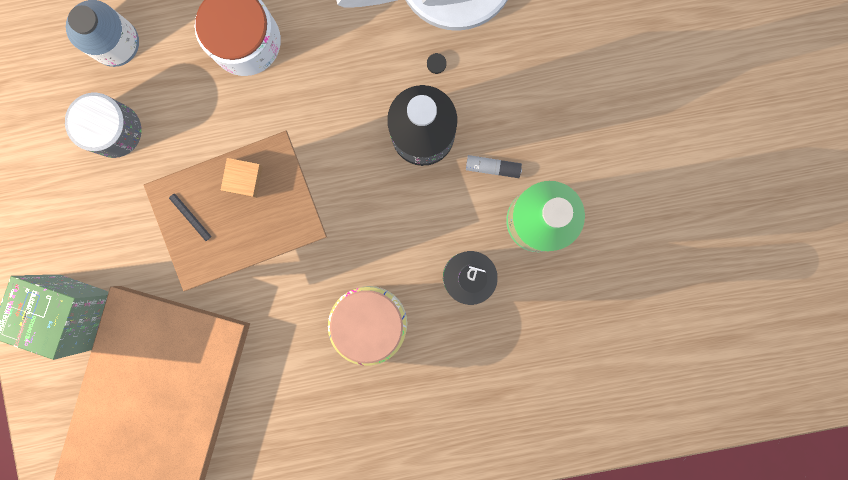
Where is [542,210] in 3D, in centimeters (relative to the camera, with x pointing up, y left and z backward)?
(3.0, -12.1, -163.3)

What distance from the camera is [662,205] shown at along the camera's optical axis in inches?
75.10

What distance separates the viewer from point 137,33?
6.269 feet

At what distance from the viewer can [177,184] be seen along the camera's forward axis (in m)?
1.764

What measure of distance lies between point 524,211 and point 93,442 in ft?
1.883

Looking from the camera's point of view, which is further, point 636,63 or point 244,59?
point 636,63

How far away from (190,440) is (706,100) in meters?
0.730

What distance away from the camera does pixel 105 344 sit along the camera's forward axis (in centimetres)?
184.5

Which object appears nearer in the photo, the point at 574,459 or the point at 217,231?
the point at 217,231

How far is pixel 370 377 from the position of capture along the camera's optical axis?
6.252 feet

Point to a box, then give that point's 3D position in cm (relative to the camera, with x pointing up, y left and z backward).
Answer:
(51,314), at (-7.9, 39.3, -168.5)

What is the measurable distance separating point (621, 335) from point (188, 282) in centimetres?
52.1

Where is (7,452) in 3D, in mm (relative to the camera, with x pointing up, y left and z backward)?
(-365, 715, -2737)

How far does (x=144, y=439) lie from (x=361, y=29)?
547 mm

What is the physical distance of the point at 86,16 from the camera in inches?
68.25

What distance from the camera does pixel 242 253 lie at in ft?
5.784

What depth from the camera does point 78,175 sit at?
1911mm
